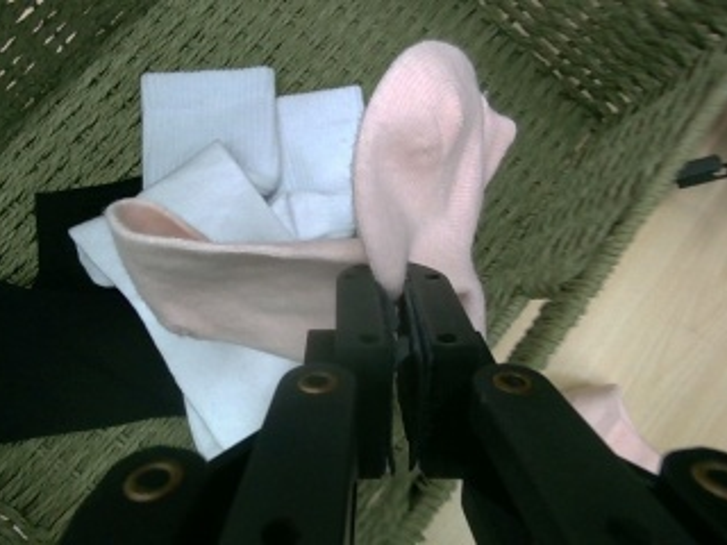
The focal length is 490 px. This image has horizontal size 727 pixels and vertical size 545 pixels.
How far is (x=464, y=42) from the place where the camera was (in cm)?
29.7

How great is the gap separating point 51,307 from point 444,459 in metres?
0.206

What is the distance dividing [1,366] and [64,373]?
0.094ft

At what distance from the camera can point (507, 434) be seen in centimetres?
6.1

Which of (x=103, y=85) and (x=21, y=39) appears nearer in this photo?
(x=21, y=39)

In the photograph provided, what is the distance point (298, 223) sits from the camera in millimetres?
244

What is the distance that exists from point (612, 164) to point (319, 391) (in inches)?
8.70

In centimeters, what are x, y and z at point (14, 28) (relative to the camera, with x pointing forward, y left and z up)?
(21.4, 15.8, 11.1)

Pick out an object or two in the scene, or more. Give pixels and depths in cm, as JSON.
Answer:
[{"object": "soft pink sock", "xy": [428, 146], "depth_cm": 11.9}]

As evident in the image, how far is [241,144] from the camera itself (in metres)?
0.252

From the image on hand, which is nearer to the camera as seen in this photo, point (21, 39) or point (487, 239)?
point (21, 39)

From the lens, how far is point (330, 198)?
0.254 m

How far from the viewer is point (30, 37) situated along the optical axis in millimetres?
224

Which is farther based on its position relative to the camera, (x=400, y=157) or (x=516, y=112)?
(x=516, y=112)

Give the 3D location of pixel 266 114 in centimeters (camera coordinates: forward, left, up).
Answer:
(25.5, 5.1, 8.2)

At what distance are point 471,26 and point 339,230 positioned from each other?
6.13 inches

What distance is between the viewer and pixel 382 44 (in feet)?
0.945

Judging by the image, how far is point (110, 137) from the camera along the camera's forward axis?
0.254 m
